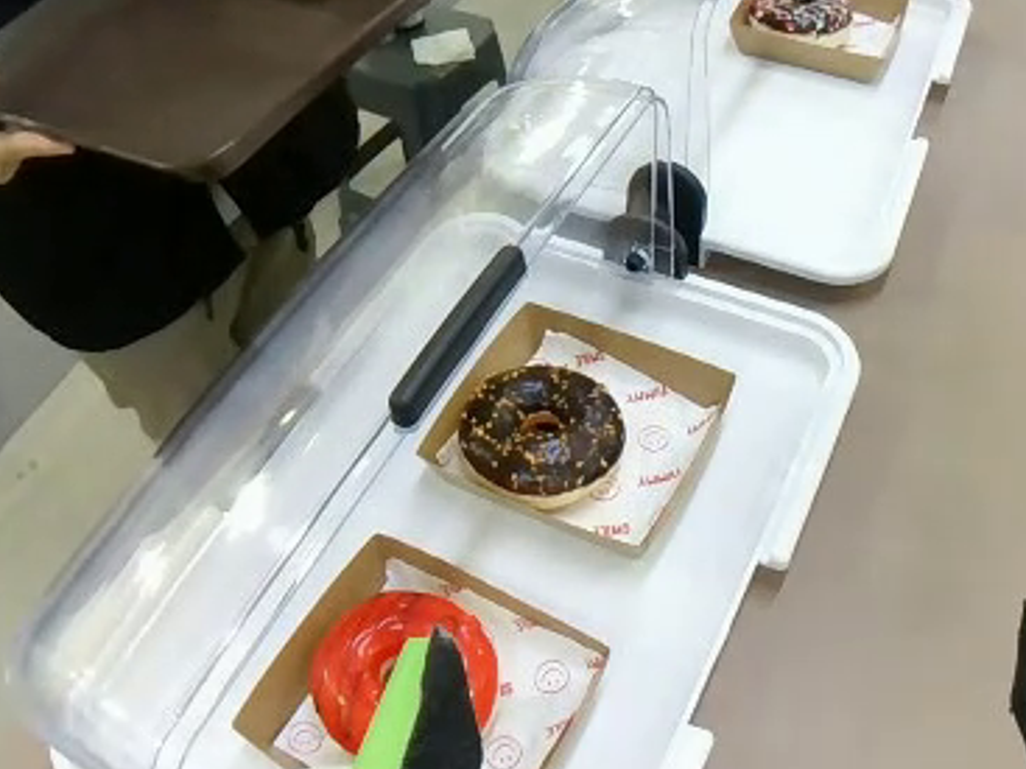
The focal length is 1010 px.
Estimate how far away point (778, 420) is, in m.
0.59
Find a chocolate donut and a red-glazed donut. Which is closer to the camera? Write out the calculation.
Chocolate donut: at (538, 429), depth ~ 56.2 cm
Red-glazed donut: at (353, 661), depth ~ 46.2 cm
Depths: 46.2 < 56.2
Closer: red-glazed donut
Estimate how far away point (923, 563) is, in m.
0.55
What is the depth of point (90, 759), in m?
0.30
